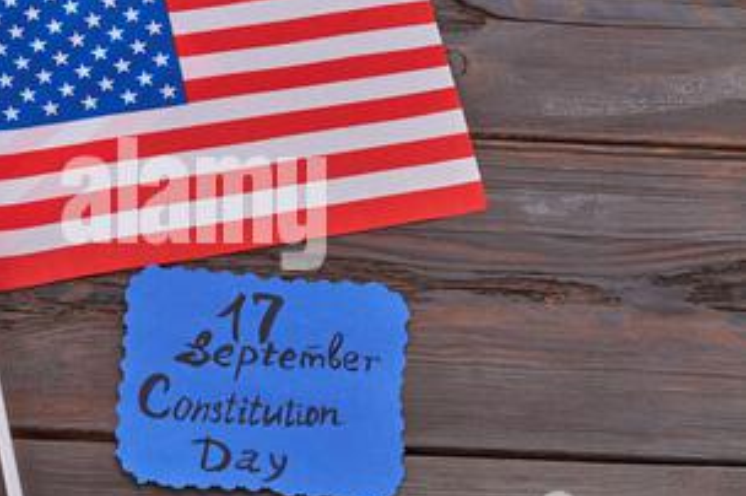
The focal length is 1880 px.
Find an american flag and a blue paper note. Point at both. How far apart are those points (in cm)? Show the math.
American flag: pixel (204, 92), depth ~ 56.8 cm
Blue paper note: pixel (263, 384), depth ~ 56.4 cm
Difference in the image plane ~ 8.9 cm
Depth difference = 56.8 - 56.4 = 0.4 cm
Straight-line distance = sqrt(difference in the image plane**2 + depth difference**2) = sqrt(8.9**2 + 0.4**2) = 8.9 cm
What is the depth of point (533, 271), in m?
0.570
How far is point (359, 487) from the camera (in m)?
0.561
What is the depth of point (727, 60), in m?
0.577
